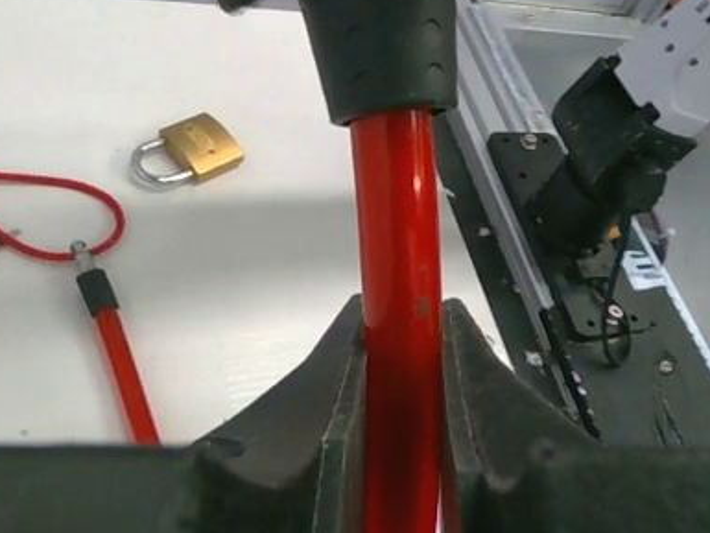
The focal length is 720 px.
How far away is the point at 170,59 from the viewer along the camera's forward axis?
1.838 feet

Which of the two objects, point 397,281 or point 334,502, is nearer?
point 334,502

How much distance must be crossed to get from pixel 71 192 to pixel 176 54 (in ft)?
0.513

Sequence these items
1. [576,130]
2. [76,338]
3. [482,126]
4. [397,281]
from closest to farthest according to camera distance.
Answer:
1. [397,281]
2. [76,338]
3. [576,130]
4. [482,126]

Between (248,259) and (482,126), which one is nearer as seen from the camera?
(248,259)

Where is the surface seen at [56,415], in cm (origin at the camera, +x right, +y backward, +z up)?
(-15.5, -39.5, -7.7)

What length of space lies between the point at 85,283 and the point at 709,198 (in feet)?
1.737

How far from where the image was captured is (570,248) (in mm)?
533

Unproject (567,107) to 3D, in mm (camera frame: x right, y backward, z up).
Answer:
(145, -475, 108)

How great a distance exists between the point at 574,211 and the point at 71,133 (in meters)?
0.356

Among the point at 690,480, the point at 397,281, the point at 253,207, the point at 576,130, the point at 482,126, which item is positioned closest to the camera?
the point at 690,480

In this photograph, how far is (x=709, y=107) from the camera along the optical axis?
1.377 ft

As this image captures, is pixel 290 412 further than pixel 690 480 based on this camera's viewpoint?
Yes

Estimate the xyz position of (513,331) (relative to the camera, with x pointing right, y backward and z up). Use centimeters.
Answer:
(11.5, -51.7, -4.6)

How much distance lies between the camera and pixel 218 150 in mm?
504

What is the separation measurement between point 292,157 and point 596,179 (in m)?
0.220

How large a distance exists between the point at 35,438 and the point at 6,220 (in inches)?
5.51

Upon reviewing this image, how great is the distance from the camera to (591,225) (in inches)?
20.22

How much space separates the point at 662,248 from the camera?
1.905 feet

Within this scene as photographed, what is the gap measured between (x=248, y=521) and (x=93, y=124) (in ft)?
1.654

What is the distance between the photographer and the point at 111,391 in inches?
16.13

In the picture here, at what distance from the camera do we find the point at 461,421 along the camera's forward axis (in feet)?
0.274

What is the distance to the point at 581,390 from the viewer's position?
1.591 feet
